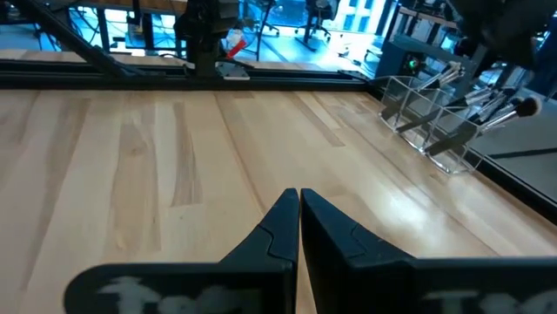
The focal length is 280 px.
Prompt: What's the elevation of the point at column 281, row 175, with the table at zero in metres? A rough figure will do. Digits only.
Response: 0.00

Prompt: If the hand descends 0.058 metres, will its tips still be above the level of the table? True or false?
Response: True.

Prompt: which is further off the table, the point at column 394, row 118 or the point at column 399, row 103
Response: point at column 399, row 103

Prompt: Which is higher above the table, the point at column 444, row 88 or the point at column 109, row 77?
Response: point at column 444, row 88

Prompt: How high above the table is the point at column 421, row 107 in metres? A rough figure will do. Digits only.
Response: 0.05

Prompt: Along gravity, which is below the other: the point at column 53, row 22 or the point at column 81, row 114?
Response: point at column 81, row 114

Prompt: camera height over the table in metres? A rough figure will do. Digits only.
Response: 0.21

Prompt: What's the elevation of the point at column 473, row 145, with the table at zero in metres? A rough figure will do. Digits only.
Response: 0.04

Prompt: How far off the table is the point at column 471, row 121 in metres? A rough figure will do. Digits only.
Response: 0.07

